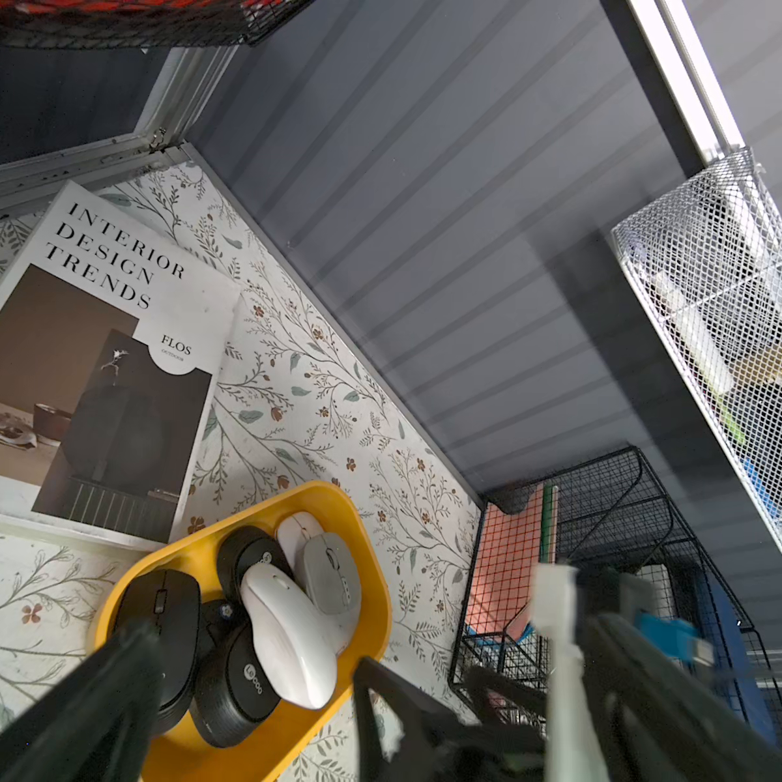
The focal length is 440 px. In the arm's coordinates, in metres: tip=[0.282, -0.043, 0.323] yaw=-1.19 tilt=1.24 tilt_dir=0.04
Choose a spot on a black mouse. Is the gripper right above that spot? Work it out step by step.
Black mouse: at (162, 595)
Going straight down, the gripper lands at: (27, 704)
Error right in the image ≈ 0.055 m
Error up in the image ≈ 0.062 m
Image right, in the arm's axes = (cos(yaw), sin(yaw)) = (cos(-1.19), sin(-1.19)) = (0.372, -0.928)
Image up, in the arm's axes = (-sin(yaw), cos(yaw)) = (0.928, 0.372)
Move = error right × image right + error up × image up = 0.055 × (0.372, -0.928) + 0.062 × (0.928, 0.372) = (0.078, -0.028) m
Goal = tip + move = (0.282, -0.043) + (0.078, -0.028) = (0.360, -0.071) m
Distance to move = √(0.078² + (-0.028)²) = 0.083 m
Lined up (within 0.02 m)? 0.083 ≥ 0.02, so no
